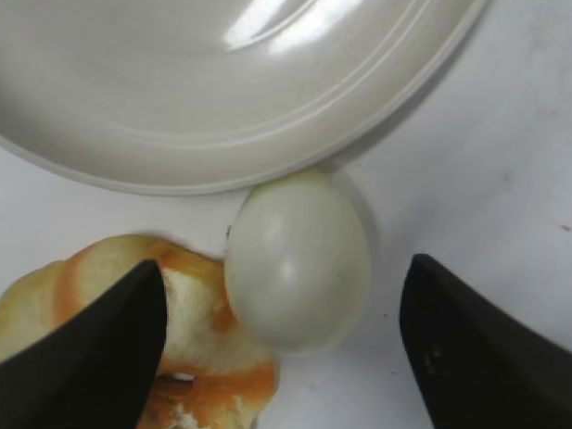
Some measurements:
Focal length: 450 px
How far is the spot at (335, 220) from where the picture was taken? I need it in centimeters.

~16.1 centimeters

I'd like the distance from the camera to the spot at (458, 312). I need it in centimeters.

~9.1 centimeters

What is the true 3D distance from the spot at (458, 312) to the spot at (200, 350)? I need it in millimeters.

~109 millimeters

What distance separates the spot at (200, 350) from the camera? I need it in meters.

~0.172 meters

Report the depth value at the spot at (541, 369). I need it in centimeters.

~7.1 centimeters

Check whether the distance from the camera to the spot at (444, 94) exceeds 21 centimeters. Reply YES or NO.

NO

